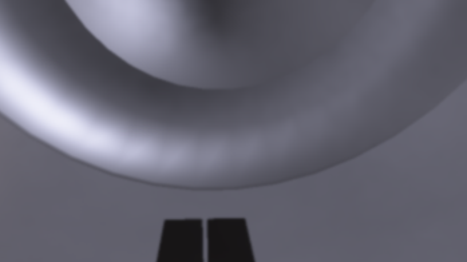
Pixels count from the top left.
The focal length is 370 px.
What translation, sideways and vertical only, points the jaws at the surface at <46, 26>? left 64 mm, up 35 mm
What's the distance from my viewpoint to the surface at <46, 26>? about 151 mm
